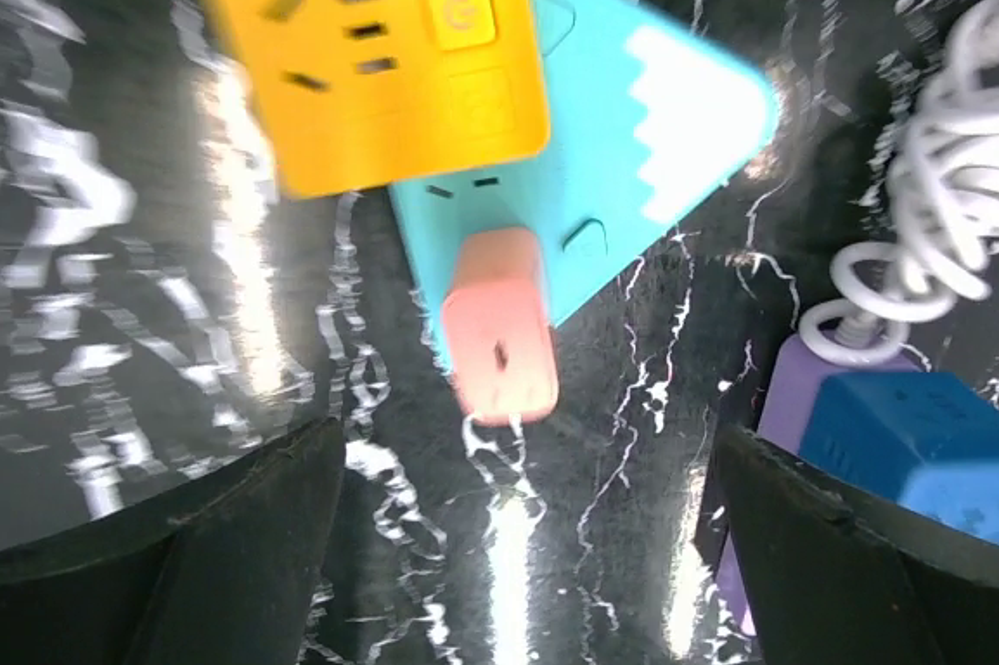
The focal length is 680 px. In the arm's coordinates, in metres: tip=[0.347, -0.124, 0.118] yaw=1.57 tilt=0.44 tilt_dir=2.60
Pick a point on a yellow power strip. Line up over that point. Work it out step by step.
Yellow power strip: at (385, 42)
Where the gripper would land: (498, 357)
Error right in the picture ≈ -0.023 m
Error up in the picture ≈ 0.078 m
Picture right, in the arm's axes = (cos(yaw), sin(yaw)) = (cos(1.57), sin(1.57)) = (0.001, 1.000)
Picture up, in the arm's axes = (-sin(yaw), cos(yaw)) = (-1.000, 0.001)
Move = error right × picture right + error up × picture up = -0.023 × (0.001, 1.000) + 0.078 × (-1.000, 0.001) = (-0.078, -0.023) m
New position = tip + move = (0.347, -0.124) + (-0.078, -0.023) = (0.269, -0.147) m
Distance to move = √((-0.078)² + (-0.023)²) = 0.081 m
Lined up before the move (within 0.02 m)? 0.081 ≥ 0.02, so no
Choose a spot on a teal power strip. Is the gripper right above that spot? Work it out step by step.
Teal power strip: at (662, 111)
Where the gripper would land: (498, 357)
Error right in the picture ≈ 0.054 m
Error up in the picture ≈ 0.057 m
Picture right, in the arm's axes = (cos(yaw), sin(yaw)) = (cos(1.57), sin(1.57)) = (0.001, 1.000)
Picture up, in the arm's axes = (-sin(yaw), cos(yaw)) = (-1.000, 0.001)
Move = error right × picture right + error up × picture up = 0.054 × (0.001, 1.000) + 0.057 × (-1.000, 0.001) = (-0.057, 0.054) m
New position = tip + move = (0.347, -0.124) + (-0.057, 0.054) = (0.290, -0.070) m
Distance to move = √((-0.057)² + 0.054²) = 0.079 m
Lined up (within 0.02 m)? 0.079 ≥ 0.02, so no
